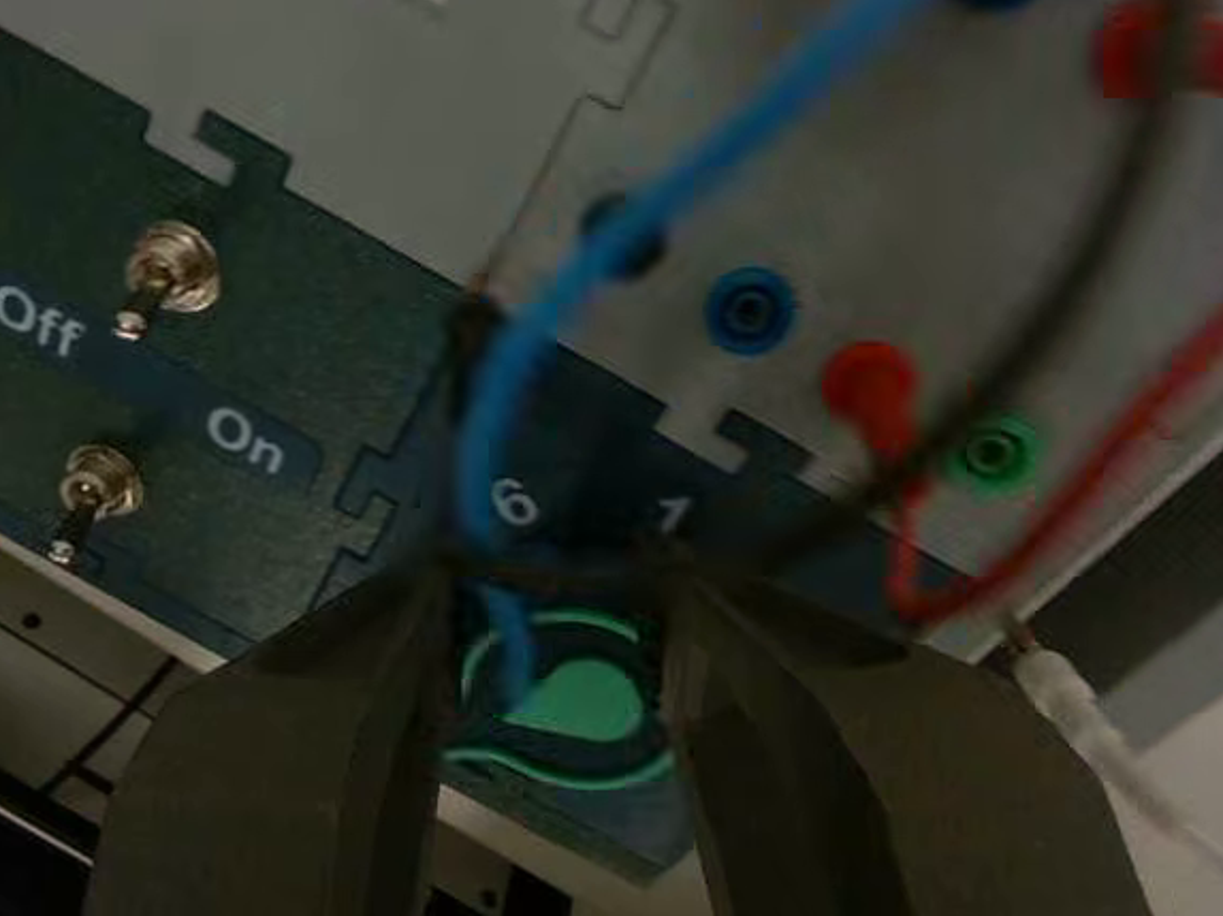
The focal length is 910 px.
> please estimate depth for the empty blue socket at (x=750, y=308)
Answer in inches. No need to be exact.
Close to 6 in.
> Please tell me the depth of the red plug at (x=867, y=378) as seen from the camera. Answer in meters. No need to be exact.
The camera is 0.14 m from the red plug at (x=867, y=378).
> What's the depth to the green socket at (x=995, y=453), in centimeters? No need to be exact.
Looks like 15 cm.
